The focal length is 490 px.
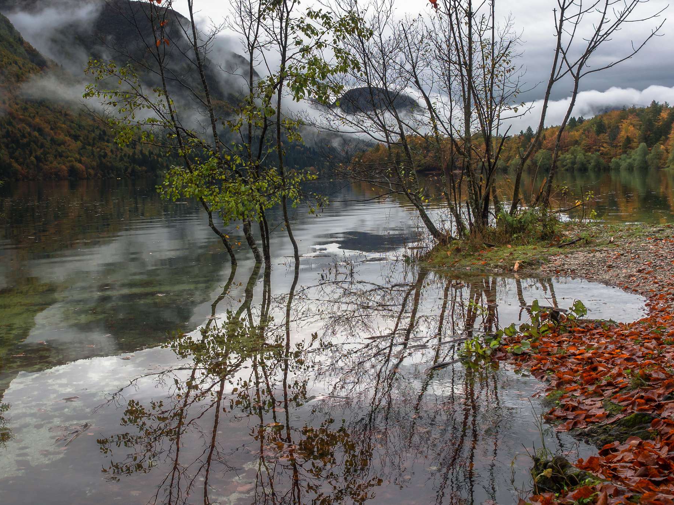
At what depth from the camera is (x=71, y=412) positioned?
5.39 meters

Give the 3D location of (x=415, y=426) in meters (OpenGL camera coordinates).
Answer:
(0.74, -1.64, -4.62)

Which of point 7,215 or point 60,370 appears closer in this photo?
point 60,370

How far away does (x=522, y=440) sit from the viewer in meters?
4.25

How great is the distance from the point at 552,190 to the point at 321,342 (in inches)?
545

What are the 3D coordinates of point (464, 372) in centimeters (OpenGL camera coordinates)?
(153, -144, -590)

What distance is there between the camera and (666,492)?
9.00 feet

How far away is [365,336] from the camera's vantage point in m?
7.70

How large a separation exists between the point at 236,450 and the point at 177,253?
49.1 ft

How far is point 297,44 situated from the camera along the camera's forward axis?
11954 mm

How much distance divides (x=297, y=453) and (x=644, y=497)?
2.63m

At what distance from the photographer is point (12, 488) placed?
400 centimetres

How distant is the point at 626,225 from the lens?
54.4 feet

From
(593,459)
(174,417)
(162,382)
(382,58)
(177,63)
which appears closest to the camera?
(593,459)

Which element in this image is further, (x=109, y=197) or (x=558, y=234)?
(x=109, y=197)

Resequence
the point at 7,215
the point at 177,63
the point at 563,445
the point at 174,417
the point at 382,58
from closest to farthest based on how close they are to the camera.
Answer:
the point at 563,445 < the point at 174,417 < the point at 382,58 < the point at 177,63 < the point at 7,215

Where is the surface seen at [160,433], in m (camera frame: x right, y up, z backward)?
(-1.69, -1.74, -4.82)

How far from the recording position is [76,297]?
11.3m

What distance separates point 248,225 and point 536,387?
33.9ft

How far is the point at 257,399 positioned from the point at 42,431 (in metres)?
2.08

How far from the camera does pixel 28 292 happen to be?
11938mm

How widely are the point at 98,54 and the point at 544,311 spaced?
13968mm
